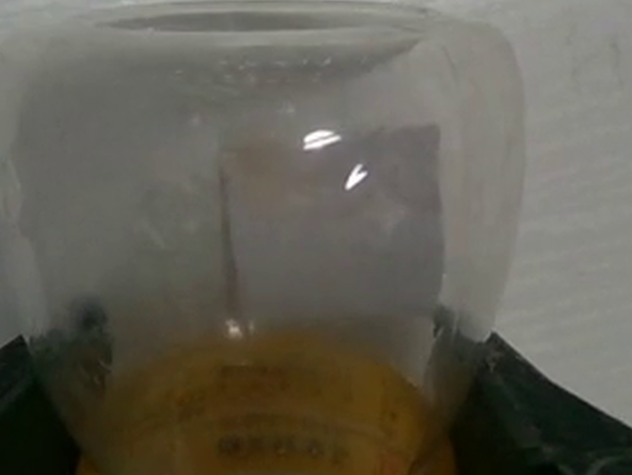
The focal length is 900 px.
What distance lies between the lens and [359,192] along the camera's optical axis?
0.514 ft

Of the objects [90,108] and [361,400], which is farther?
[90,108]

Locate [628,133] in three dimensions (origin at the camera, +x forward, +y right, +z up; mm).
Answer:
(166, 58, 19)

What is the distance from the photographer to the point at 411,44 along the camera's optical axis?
0.501ft

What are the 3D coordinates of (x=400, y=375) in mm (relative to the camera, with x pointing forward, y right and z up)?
(113, 11, -17)

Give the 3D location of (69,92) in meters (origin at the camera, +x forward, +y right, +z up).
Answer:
(0.145, -0.040, 0.024)

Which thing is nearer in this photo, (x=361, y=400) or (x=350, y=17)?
(x=361, y=400)

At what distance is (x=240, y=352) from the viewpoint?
0.363 feet

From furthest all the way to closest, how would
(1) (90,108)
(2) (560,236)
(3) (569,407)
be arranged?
(2) (560,236)
(1) (90,108)
(3) (569,407)

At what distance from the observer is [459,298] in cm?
16.5

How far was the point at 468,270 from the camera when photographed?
0.538 ft

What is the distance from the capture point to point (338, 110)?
0.502 ft

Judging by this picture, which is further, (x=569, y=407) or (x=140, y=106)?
(x=140, y=106)

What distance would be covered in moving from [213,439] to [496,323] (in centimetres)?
7.9

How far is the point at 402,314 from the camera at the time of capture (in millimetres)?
162

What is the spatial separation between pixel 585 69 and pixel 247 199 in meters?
0.065

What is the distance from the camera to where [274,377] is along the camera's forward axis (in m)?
0.108

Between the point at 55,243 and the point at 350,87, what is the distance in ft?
0.184

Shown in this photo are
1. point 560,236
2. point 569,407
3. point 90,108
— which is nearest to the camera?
point 569,407

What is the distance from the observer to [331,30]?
15.0 cm

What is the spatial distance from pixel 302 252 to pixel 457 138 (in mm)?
34

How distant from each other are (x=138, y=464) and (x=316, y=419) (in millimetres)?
22
